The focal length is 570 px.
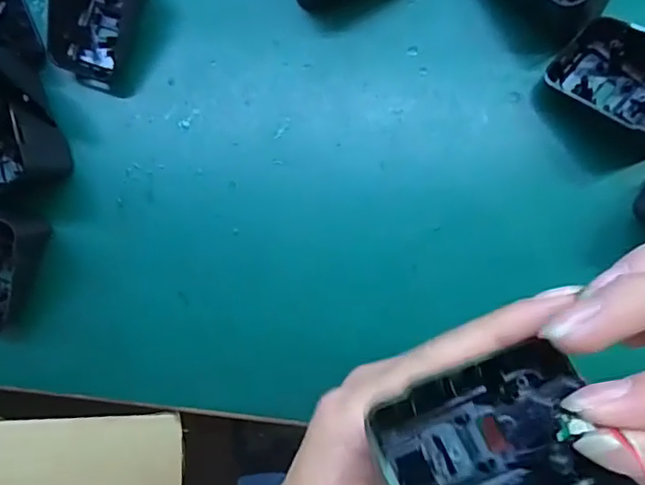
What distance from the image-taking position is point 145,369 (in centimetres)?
31.5

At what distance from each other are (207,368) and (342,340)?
0.078 meters

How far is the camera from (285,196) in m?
0.318

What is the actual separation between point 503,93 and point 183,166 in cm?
17.6

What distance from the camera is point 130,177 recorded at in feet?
1.059

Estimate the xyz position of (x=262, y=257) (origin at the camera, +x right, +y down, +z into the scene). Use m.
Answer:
(-0.034, 0.009, 0.319)

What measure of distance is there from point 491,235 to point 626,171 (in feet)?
0.247

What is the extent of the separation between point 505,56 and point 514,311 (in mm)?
184

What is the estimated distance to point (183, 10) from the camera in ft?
1.086

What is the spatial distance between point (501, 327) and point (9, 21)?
0.327m

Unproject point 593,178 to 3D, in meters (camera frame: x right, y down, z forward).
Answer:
(0.138, -0.032, 0.304)

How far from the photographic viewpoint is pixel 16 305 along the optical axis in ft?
0.971

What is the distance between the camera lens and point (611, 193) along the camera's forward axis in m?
0.302

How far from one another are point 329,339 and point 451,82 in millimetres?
151

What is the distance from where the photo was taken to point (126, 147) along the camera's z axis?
326 millimetres

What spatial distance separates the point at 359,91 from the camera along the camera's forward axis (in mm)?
316

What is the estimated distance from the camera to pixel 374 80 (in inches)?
12.45

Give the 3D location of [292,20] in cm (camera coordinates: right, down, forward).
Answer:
(-1.8, -12.2, 32.4)
